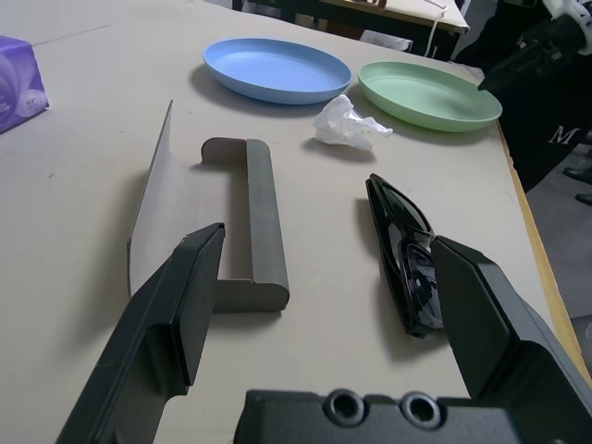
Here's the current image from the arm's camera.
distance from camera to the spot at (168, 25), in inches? 23.1 inches
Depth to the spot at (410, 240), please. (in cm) 25.6 centimetres
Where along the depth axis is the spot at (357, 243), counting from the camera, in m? 0.277 metres
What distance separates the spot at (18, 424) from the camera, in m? 0.156 metres
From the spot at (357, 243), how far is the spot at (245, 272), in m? 0.090 metres
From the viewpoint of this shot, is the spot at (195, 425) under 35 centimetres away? yes
